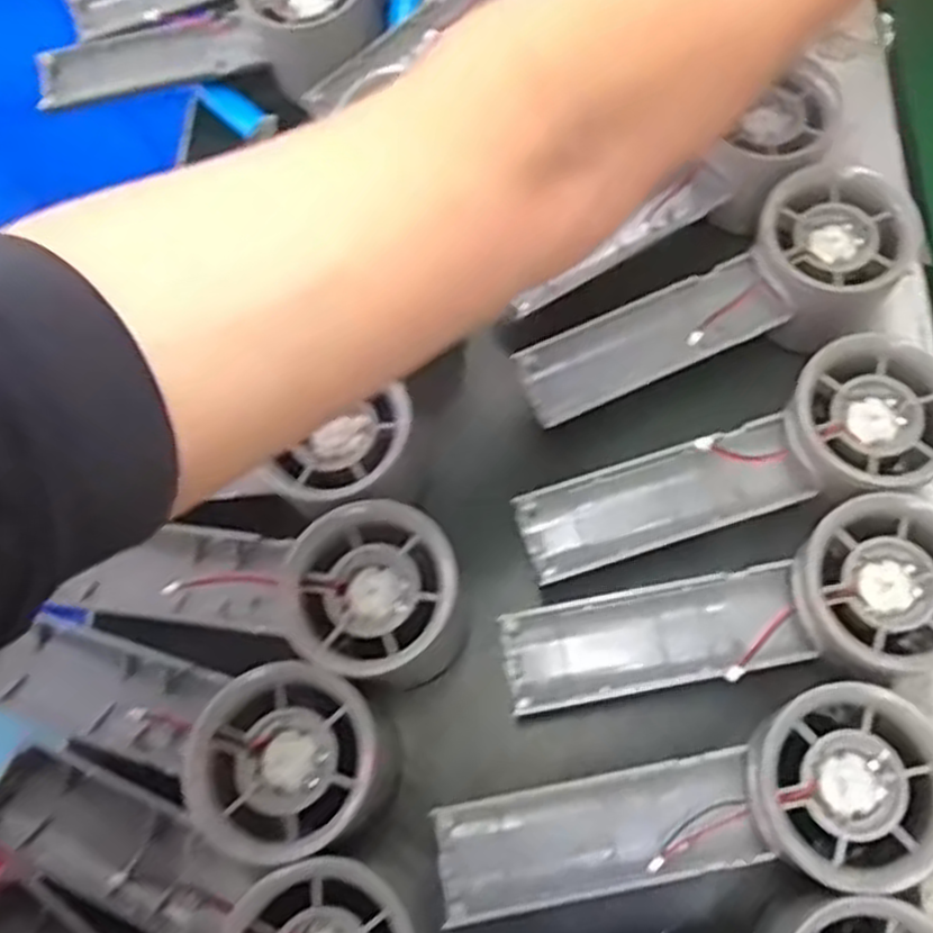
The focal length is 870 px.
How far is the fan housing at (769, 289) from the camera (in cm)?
34.8
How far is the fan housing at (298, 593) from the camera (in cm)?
30.8
